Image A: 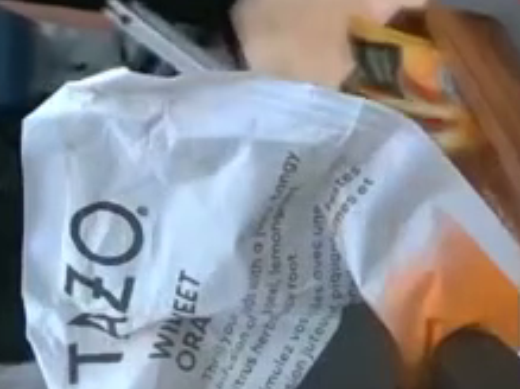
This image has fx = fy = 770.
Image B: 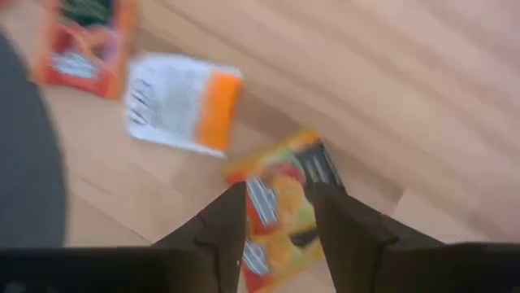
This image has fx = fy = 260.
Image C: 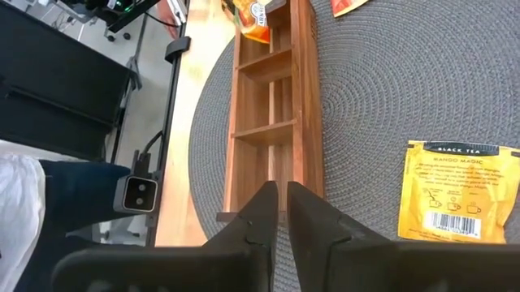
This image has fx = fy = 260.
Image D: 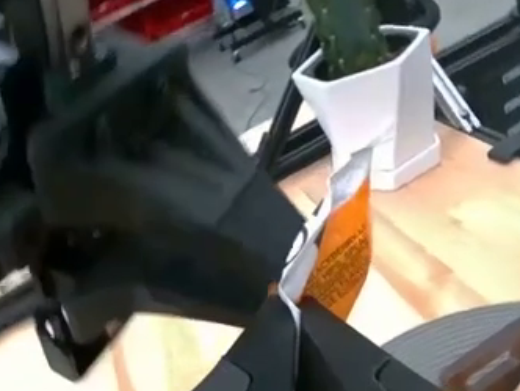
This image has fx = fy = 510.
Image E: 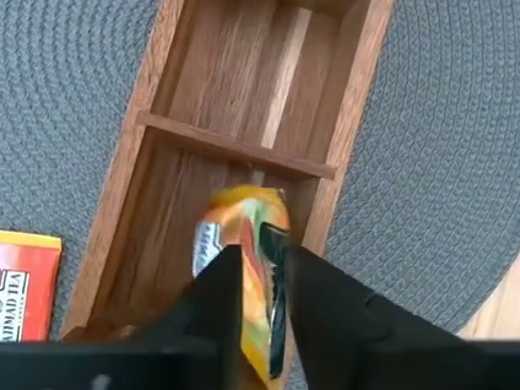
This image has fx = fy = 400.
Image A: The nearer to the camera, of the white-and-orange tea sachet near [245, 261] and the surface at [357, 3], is the white-and-orange tea sachet near [245, 261].
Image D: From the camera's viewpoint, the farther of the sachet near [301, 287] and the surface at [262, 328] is the sachet near [301, 287].
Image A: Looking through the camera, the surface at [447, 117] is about 37.6cm away.
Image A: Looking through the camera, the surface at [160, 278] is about 11.6cm away.
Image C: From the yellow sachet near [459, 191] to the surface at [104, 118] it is 233.9cm.
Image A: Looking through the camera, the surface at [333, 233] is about 10.8cm away.
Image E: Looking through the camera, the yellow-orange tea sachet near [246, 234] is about 12.4cm away.
